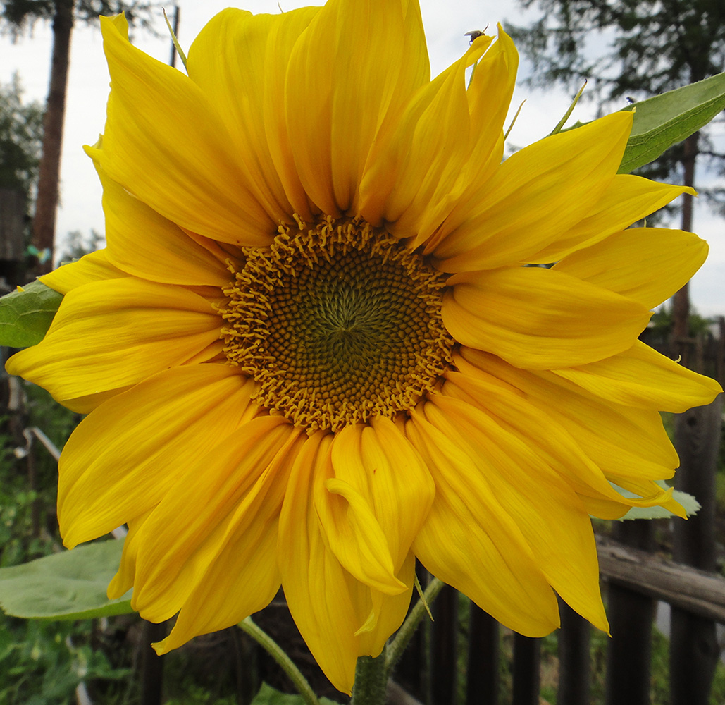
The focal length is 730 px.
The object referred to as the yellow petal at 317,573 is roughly seven centimetres long.
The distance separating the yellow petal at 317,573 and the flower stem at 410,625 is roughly seven centimetres.
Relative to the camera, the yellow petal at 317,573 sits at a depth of twenty-one centimetres.
